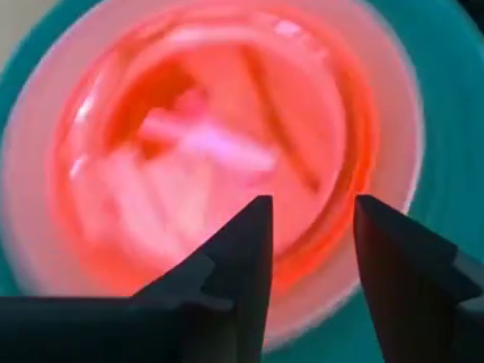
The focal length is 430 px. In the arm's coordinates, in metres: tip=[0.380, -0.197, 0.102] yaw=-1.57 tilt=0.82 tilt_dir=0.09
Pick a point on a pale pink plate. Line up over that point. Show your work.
Pale pink plate: pixel (399, 114)
Where the gripper would land: (316, 259)
Error right in the image: about 0.039 m
Error up in the image: about 0.058 m
Image right, in the arm's axes = (cos(yaw), sin(yaw)) = (cos(-1.57), sin(-1.57)) = (0.001, -1.000)
Image up, in the arm's axes = (-sin(yaw), cos(yaw)) = (1.000, 0.001)
Move = error right * image right + error up * image up = 0.039 * (0.001, -1.000) + 0.058 * (1.000, 0.001) = (0.058, -0.039) m
Target = tip + move = (0.380, -0.197) + (0.058, -0.039) = (0.438, -0.236) m
Length of the move = sqrt(0.058^2 + (-0.039)^2) = 0.070 m
Lined up to begin with (within 0.02 m)? 0.070 >= 0.02, so no
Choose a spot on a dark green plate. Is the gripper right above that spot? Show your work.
Dark green plate: pixel (466, 95)
Where the gripper would land: (316, 259)
Error right in the image: about 0.070 m
Error up in the image: about 0.069 m
Image right, in the arm's axes = (cos(yaw), sin(yaw)) = (cos(-1.57), sin(-1.57)) = (0.001, -1.000)
Image up, in the arm's axes = (-sin(yaw), cos(yaw)) = (1.000, 0.001)
Move = error right * image right + error up * image up = 0.070 * (0.001, -1.000) + 0.069 * (1.000, 0.001) = (0.069, -0.070) m
Target = tip + move = (0.380, -0.197) + (0.069, -0.070) = (0.449, -0.267) m
Length of the move = sqrt(0.069^2 + (-0.070)^2) = 0.098 m
Lined up (within 0.02 m)? 0.098 >= 0.02, so no
